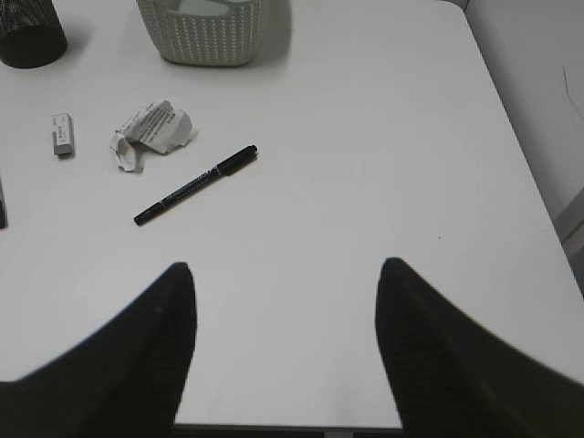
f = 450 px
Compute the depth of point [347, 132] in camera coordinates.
48.5 cm.
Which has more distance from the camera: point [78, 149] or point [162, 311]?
Looks like point [78, 149].
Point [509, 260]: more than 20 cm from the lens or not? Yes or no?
Yes.
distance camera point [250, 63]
Depth: 55.2 cm.
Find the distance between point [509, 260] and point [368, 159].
Approximately 16.2 cm.
